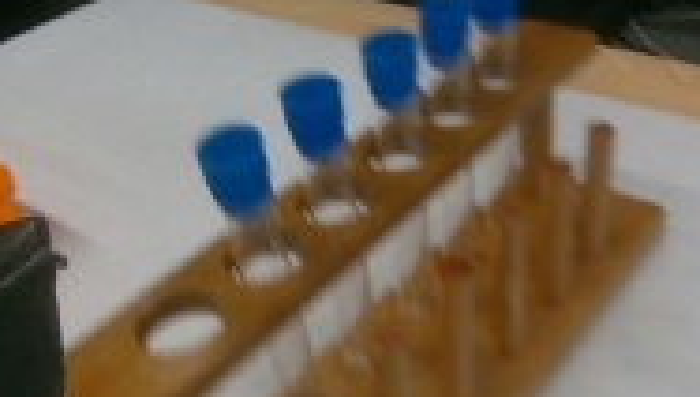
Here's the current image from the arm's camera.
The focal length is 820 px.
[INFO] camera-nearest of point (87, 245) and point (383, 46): point (383, 46)
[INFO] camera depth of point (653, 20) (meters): 1.957
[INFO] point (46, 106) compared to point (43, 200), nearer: point (43, 200)
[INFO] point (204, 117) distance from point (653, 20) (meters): 1.735
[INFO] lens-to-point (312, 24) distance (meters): 0.627
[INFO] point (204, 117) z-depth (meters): 0.479
